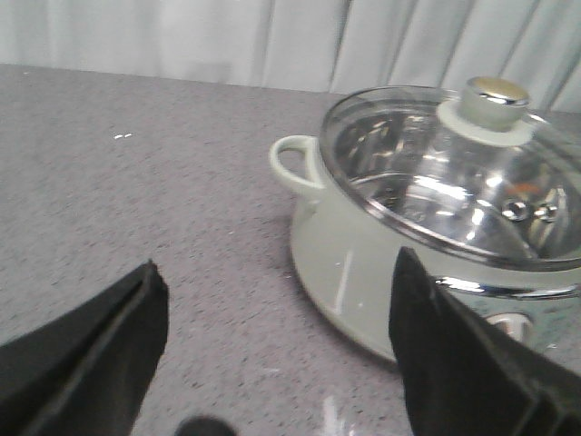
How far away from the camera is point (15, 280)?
0.372m

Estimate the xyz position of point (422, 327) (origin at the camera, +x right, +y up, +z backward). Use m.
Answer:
(0.029, -0.029, -0.099)

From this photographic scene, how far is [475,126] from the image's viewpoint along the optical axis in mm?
322

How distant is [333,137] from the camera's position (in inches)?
13.80

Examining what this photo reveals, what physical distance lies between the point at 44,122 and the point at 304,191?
16.05 inches

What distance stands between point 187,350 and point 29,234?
0.641ft

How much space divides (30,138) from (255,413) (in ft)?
1.393

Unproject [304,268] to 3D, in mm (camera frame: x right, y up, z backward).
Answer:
(11, -57, -360)

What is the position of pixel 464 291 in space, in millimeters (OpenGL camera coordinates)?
(105, -56, -270)

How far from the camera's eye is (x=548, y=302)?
0.911ft

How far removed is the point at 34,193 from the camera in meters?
0.459

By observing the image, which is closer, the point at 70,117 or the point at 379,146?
the point at 379,146

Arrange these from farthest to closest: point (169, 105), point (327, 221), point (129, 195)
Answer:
point (169, 105) > point (129, 195) > point (327, 221)

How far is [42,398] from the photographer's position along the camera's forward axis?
65 millimetres

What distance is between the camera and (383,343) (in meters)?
0.320

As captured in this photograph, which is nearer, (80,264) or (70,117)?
(80,264)

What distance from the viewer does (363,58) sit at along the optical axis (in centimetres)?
71.4

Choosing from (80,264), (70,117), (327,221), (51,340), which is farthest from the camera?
(70,117)

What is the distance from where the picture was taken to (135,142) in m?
0.555

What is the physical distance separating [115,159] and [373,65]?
43.0 cm

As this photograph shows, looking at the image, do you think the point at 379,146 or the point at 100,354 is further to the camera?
the point at 379,146

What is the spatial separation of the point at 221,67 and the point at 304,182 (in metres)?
0.448

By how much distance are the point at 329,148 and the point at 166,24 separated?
449mm
